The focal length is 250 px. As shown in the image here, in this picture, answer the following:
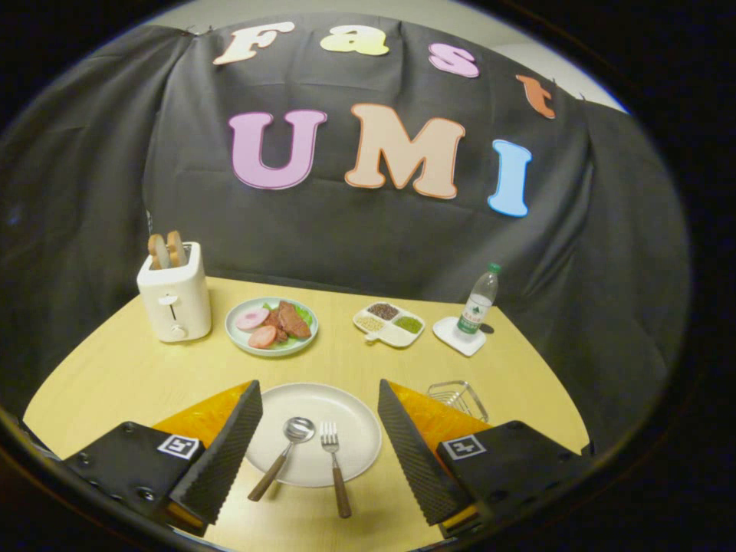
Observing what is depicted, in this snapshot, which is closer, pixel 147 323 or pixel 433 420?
pixel 433 420

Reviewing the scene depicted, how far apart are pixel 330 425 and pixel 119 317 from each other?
0.587 meters

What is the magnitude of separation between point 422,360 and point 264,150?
79.0cm

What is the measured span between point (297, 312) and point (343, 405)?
0.996 feet

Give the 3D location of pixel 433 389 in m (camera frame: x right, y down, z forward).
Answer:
(0.133, 0.243, 0.425)

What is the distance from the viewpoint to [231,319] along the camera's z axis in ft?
1.640

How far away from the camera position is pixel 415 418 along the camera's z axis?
93 millimetres

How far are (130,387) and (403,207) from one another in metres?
0.862

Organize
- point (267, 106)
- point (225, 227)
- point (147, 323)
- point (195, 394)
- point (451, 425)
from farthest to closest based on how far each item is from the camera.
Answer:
point (225, 227)
point (267, 106)
point (147, 323)
point (195, 394)
point (451, 425)

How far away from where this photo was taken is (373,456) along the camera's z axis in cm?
25.2

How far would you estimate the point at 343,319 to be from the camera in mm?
630

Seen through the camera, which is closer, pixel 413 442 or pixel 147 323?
pixel 413 442

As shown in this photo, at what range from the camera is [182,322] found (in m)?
0.385

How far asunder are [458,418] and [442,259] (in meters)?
0.785

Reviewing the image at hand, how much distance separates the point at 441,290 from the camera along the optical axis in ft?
2.898

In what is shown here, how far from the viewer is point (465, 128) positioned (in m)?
0.630

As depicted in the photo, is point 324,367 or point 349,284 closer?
point 324,367

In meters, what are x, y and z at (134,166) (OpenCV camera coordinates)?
(-0.803, -0.479, 0.513)

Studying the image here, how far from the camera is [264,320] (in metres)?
0.514

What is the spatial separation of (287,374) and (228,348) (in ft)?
0.475

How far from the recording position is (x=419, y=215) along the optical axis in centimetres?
76.3

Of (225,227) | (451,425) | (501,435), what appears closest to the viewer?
(501,435)

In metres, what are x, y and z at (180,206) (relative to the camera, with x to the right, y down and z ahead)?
(-0.648, -0.297, 0.678)
